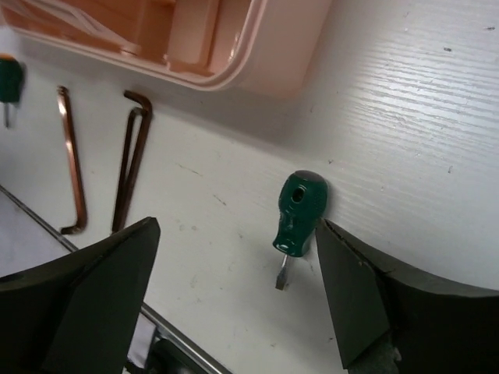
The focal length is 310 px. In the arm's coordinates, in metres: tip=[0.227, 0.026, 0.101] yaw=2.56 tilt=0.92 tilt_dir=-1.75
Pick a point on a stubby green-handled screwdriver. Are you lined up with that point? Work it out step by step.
Stubby green-handled screwdriver: pixel (304, 194)
Going straight down, the gripper lands at: (285, 210)
Error right in the picture ≈ 0.014 m
Error up in the picture ≈ 0.012 m
Picture right, in the arm's axes = (cos(yaw), sin(yaw)) = (cos(2.56), sin(2.56)) = (-0.836, 0.549)
Picture up, in the arm's axes = (-sin(yaw), cos(yaw)) = (-0.549, -0.836)
Move = error right × picture right + error up × picture up = 0.014 × (-0.836, 0.549) + 0.012 × (-0.549, -0.836) = (-0.018, -0.002) m
Target = tip + move = (0.227, 0.026) + (-0.018, -0.002) = (0.209, 0.024) m
Distance to move = √((-0.018)² + (-0.002)²) = 0.018 m
Lined up (within 0.02 m)? 0.018 < 0.02, so yes
